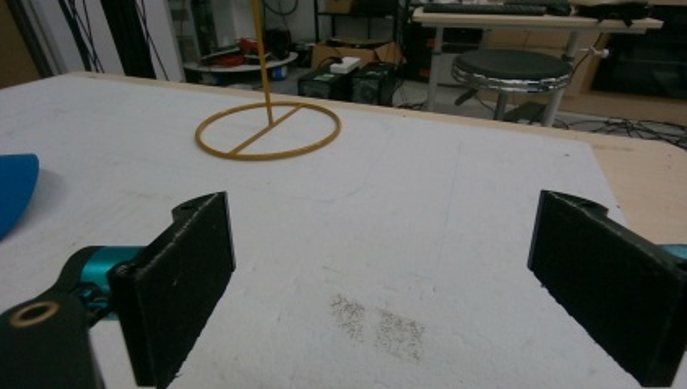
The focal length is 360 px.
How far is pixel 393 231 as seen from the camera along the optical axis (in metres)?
0.242

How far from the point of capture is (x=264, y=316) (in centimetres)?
18.4

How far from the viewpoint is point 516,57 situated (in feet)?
3.348

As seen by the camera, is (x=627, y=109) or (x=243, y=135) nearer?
(x=243, y=135)

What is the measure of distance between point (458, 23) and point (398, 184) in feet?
3.823

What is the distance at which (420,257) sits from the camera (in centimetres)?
22.0

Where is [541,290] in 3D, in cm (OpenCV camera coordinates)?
(11.1, 5.4, 19.7)

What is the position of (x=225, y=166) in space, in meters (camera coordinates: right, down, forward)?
(-0.107, -0.025, 0.321)

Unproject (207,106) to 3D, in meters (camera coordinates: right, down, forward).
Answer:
(-0.177, -0.115, 0.461)

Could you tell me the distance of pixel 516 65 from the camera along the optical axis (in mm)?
944

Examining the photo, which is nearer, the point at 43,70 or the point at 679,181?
the point at 679,181

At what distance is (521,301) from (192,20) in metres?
2.963

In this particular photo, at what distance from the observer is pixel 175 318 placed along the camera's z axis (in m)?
0.069

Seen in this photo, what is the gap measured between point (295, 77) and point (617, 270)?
284.2 centimetres

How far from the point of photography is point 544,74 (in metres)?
0.891

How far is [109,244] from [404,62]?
2.780 metres

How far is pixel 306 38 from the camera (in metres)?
3.015

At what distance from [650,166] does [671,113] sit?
2365 mm

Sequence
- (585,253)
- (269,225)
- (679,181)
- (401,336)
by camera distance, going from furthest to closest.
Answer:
1. (679,181)
2. (269,225)
3. (401,336)
4. (585,253)

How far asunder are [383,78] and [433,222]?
161.4cm

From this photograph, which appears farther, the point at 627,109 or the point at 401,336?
the point at 627,109

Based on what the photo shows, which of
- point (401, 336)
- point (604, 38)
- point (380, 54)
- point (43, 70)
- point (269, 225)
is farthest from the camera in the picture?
point (380, 54)

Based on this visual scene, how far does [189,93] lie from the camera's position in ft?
1.677
